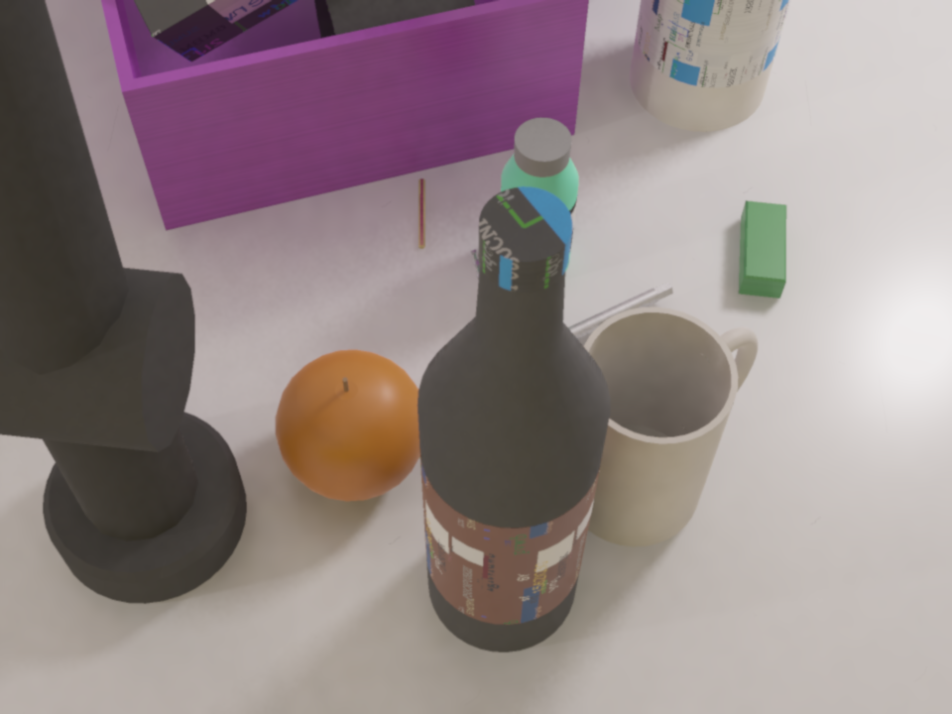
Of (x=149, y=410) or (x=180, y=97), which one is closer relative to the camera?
(x=149, y=410)

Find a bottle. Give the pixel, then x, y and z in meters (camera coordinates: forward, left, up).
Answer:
(511, 437), at (0.486, -0.013, -0.030)

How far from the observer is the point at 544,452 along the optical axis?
19.38 inches

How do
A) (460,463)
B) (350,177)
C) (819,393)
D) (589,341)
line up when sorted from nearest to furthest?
1. (460,463)
2. (589,341)
3. (819,393)
4. (350,177)

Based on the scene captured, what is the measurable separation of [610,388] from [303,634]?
0.199 metres

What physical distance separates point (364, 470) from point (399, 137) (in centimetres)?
23.0

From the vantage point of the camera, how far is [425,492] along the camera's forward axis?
55.9cm

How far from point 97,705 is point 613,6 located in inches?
21.76

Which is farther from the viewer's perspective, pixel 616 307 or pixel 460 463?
pixel 616 307

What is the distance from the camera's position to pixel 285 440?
662mm

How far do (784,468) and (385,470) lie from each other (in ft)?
0.718

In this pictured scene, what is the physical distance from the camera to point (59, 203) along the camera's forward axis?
45.8 cm

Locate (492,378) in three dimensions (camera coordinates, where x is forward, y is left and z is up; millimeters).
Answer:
(473, -6, -8)

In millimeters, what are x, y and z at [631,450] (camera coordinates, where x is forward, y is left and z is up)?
(602, -71, -43)

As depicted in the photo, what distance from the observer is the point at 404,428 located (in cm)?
65.8

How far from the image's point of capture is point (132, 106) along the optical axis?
702mm

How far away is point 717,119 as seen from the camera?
0.829 metres

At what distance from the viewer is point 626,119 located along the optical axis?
842 millimetres
